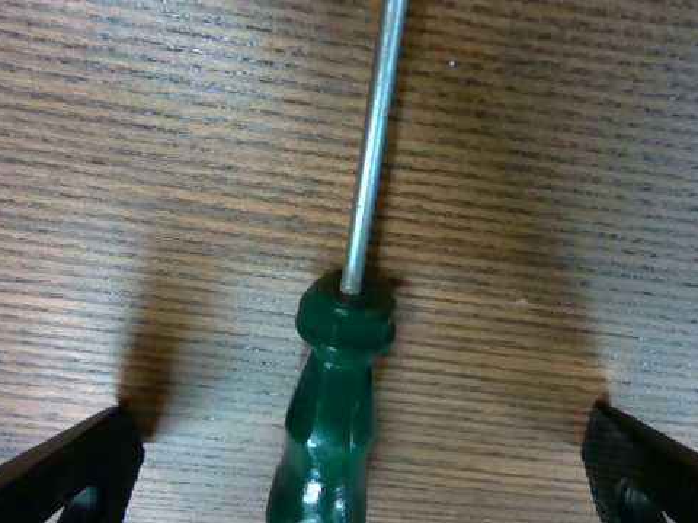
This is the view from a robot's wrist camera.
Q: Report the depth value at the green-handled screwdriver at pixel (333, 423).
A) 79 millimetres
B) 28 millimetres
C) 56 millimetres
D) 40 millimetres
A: A)
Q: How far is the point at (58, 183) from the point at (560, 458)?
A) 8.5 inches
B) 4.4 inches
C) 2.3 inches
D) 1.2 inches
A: B)
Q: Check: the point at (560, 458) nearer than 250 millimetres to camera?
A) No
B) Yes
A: B)
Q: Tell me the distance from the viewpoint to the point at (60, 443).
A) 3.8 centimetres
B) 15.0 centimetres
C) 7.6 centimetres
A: C)
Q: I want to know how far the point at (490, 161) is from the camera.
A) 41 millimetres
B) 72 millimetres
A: B)
